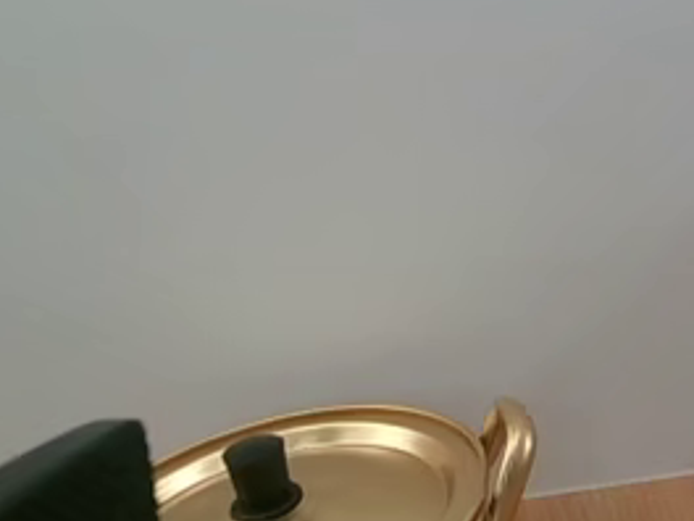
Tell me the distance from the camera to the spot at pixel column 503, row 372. It's roughly 0.498 m from the lens.
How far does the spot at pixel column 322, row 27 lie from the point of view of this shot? Approximately 0.458 m.
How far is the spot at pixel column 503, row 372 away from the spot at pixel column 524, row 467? approx 0.119 m
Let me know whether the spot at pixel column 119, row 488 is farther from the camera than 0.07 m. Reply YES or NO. YES
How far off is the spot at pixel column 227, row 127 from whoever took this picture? The spot at pixel column 227, row 127 sits about 0.481 m away.
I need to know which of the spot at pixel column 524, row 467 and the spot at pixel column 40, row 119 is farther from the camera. It would be the spot at pixel column 40, row 119.
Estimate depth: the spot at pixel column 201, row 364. That's 0.525 m.
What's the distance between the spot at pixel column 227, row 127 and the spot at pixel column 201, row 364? Just about 0.120 m.
